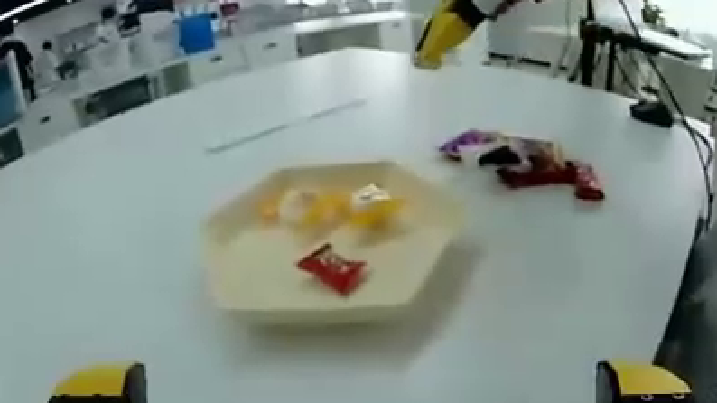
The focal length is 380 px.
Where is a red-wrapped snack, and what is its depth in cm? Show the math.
Location: (338, 271)
Opposite edges: (308, 256), (360, 282)
Apparent size = sqrt((360 - 308)**2 + (282 - 256)**2) = 58 px
Real size ~ 4.2 cm
Depth = focal length * real size / apparent size = 380 * 4.2 / 58 = 27.5 cm
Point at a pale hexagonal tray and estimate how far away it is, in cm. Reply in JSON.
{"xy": [257, 284], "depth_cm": 27.4}
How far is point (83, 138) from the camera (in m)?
0.75
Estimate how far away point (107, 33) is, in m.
4.24
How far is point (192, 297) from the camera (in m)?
0.28
